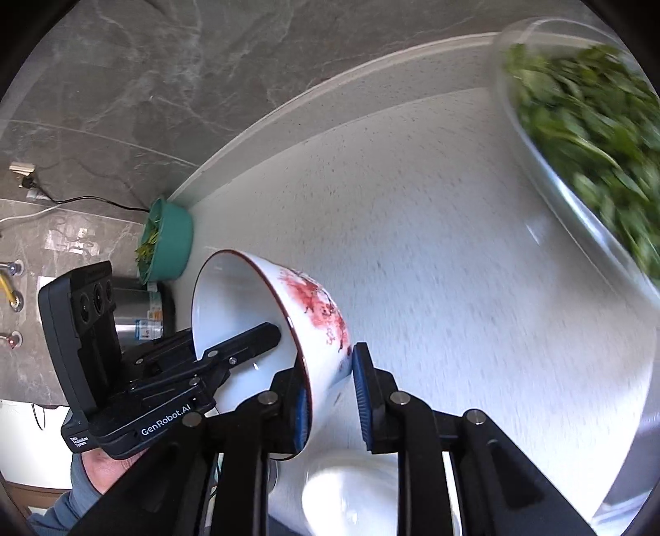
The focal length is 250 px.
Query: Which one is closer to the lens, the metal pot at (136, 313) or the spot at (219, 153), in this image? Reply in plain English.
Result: Pretty sure it's the spot at (219, 153).
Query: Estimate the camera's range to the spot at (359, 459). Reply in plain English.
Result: It's about 7.5 in away.
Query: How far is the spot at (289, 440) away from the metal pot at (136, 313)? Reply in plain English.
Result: approx 19.5 in
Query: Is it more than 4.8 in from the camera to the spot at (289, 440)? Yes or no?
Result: No
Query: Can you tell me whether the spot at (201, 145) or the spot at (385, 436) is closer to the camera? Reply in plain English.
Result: The spot at (385, 436) is closer.
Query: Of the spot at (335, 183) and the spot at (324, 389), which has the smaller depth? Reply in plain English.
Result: It looks like the spot at (324, 389) is nearer.
